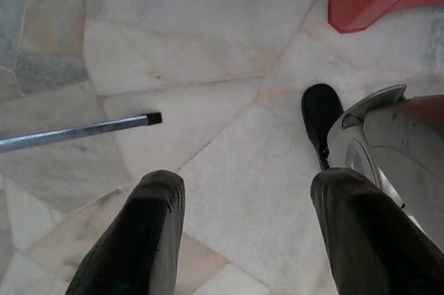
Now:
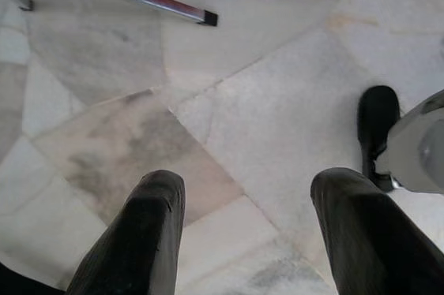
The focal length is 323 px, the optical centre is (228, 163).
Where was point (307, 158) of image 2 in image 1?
[275, 219]
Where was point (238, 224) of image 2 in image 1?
[230, 289]
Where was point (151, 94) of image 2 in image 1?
[120, 192]
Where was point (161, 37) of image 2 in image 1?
[116, 142]
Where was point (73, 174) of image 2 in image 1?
[71, 276]
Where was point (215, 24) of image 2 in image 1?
[160, 121]
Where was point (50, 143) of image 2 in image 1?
[43, 252]
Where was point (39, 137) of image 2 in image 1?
[31, 250]
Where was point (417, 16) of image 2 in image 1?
[339, 75]
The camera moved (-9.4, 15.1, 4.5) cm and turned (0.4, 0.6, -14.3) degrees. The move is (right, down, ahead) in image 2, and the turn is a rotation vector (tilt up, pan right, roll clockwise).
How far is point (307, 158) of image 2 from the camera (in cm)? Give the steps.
Match in image 1: (275, 219)
Lens distortion: small
Corrected for the turn = (275, 219) rotated by (-0.4, -0.6, 14.3) degrees = (256, 231)
Parallax in y = 231 - 158 = 73 px
Pixels from centre = 231 - 163 = 68 px
Depth = (focal length * move down - pixels from centre * move ahead) / parallax = (323 * 15.1 - 68 * 4.5) / 73 = (4877.3 - 306) / 73 = 4571.3 / 73 = 62.6 cm
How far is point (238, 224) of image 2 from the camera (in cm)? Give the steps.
Match in image 1: (230, 289)
Lens distortion: small
Corrected for the turn = (230, 289) rotated by (-0.4, -0.6, 14.3) degrees = (195, 288)
Parallax in y = 288 - 224 = 64 px
Pixels from centre = 288 - 163 = 125 px
Depth = (focal length * move down - pixels from centre * move ahead) / parallax = (323 * 15.1 - 125 * 4.5) / 64 = (4877.3 - 562.5) / 64 = 4314.8 / 64 = 67.4 cm
